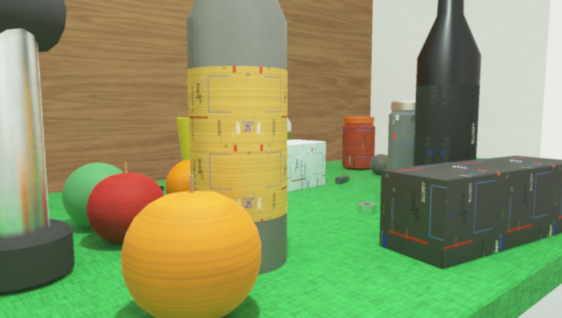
the nut at (367, 208) to the box at (469, 207) straight line	16.7 cm
distance camera to the spot at (232, 301)	22.5 cm
the nut at (367, 208) depth	48.9 cm
the box at (469, 207) depth from viewpoint	33.0 cm
camera range to the jar at (358, 142)	83.5 cm
depth to the spot at (118, 205)	35.6 cm
estimated depth of the ball at (378, 163)	76.0 cm
